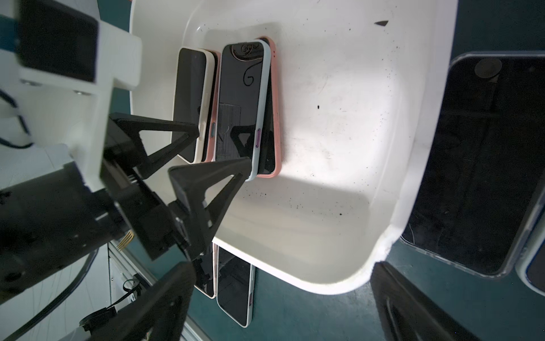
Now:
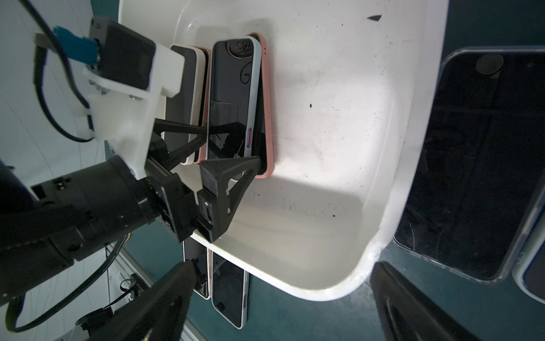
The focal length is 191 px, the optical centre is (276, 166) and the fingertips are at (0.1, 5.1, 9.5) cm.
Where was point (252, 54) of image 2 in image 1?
[259, 57]
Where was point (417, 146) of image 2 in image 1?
[427, 144]
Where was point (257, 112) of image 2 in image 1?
[265, 113]
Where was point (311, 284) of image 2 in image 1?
[321, 278]
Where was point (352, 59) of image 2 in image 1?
[359, 62]
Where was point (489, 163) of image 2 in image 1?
[490, 163]
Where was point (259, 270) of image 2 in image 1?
[267, 265]
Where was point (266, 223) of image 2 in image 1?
[273, 221]
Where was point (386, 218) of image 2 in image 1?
[396, 213]
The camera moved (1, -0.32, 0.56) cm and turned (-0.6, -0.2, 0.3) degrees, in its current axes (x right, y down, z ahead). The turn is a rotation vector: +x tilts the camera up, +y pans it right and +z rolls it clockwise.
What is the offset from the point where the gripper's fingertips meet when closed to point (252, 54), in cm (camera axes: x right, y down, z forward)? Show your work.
Same point in image 1: (259, 57)
Lens distortion: small
Corrected for the turn = (259, 57) rotated by (0.6, 0.2, -0.3) degrees = (259, 54)
Parallax in x = 259 - 252 = 7 px, too small to triangulate
Estimated depth ≈ 19.6 cm
Right of the camera ≈ -2.5 cm
Down from the camera ≈ -10.6 cm
Offset = (right, down, depth) - fingertips = (-2.5, -10.6, 19.6) - (0.1, 5.1, 9.5) = (-2.6, -15.7, 10.1) cm
Would the fingertips close on that exact spot? no
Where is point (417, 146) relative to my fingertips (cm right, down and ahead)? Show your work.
Same point in image 1: (427, 144)
Lens distortion: small
Corrected for the turn = (427, 144) rotated by (0.6, 0.2, -0.3) degrees = (428, 141)
Parallax in x = 428 - 417 = 11 px
Pixels from centre = 428 - 276 = 152 px
Depth = (focal length · move right - pixels from centre · move ahead) / parallax = (191 · 1 - 152 · 0.56) / 11 = (191 - 85.12) / 11 = 105.88 / 11 = 9.6 cm
Right of the camera = (x - centre x) · depth / focal length = (417 - 276) · 9.6 / 191 = 7.1 cm
Down from the camera = (y - centre y) · depth / focal length = (146 - 166) · 9.6 / 191 = -1.0 cm
Offset = (right, down, depth) - fingertips = (7.1, -1.0, 9.6) - (0.1, 5.1, 9.5) = (7.0, -6.1, 0.1) cm
Would the fingertips close on that exact spot? no
